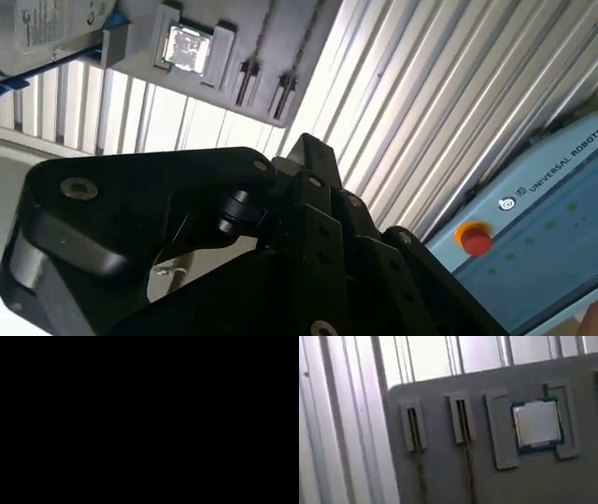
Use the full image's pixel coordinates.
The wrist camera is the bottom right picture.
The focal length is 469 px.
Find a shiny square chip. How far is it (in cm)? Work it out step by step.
Pixel: (539, 423)
Edge pixels: (534, 402), (541, 449)
Size in pixels = √((541 - 534)² + (449 - 402)²) = 48 px
Actual size ≈ 3.5 cm
Distance from the camera = focal length · actual size / size in pixels = 469 · 3.5 / 48 = 34.2 cm
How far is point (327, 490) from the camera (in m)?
0.364
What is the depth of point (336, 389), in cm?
36.1
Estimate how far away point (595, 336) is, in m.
0.362
